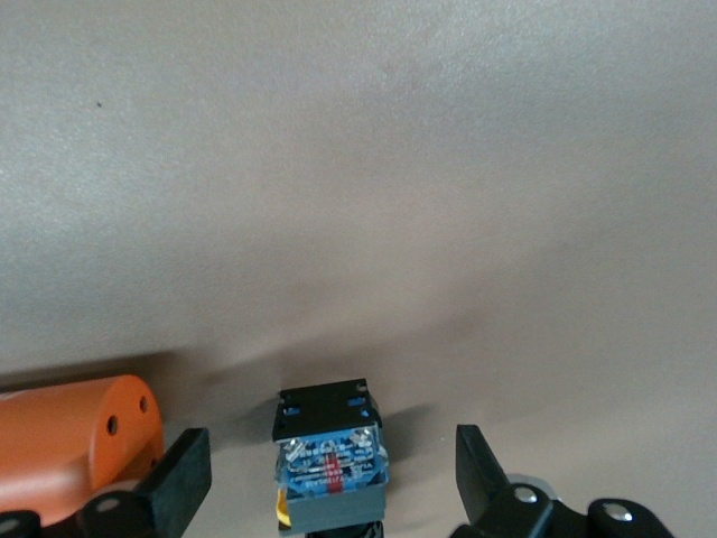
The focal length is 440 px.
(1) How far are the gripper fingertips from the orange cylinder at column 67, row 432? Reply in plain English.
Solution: Straight-line range from the fingertips to the orange cylinder at column 67, row 432: 8.6 cm.
